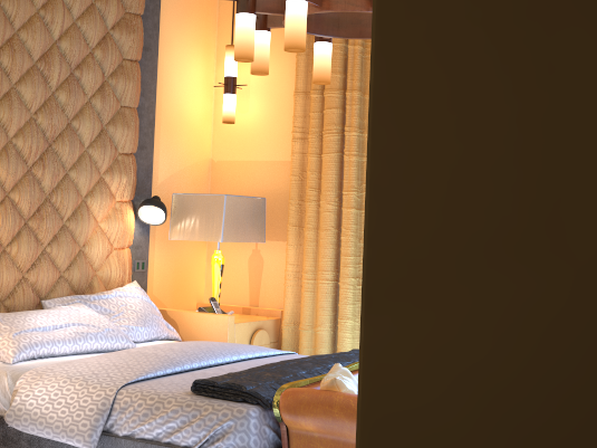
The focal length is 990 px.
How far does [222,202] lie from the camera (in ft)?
20.1

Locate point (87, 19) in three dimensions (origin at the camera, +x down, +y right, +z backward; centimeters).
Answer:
(-120, -124, -578)

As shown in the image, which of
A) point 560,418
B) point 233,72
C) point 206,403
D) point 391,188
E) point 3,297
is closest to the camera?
point 560,418

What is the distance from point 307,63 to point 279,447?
122 inches

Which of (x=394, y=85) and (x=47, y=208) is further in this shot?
(x=47, y=208)

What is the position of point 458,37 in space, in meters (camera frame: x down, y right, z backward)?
(-0.18, 0.16, -0.97)

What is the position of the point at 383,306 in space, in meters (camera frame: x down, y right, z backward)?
(0.08, 0.09, -1.01)

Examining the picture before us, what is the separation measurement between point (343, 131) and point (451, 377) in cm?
541

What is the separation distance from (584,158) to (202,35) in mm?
6194

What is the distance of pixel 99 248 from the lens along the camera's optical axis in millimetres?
5940

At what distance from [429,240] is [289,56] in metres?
5.86

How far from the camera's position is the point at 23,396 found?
14.5 feet

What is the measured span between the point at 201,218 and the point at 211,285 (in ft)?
3.04

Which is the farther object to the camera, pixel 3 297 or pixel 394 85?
pixel 3 297

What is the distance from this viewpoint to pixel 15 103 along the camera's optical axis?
5.32 metres

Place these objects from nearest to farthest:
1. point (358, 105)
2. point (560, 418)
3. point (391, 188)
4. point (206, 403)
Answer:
1. point (560, 418)
2. point (391, 188)
3. point (206, 403)
4. point (358, 105)

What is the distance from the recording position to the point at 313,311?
6354mm

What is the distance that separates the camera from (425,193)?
985 millimetres

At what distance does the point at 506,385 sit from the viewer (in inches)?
37.0

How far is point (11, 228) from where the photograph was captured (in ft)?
17.5

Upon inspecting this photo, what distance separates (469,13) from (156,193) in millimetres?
5675

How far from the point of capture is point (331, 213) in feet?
20.6

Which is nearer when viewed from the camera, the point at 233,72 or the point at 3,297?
the point at 3,297
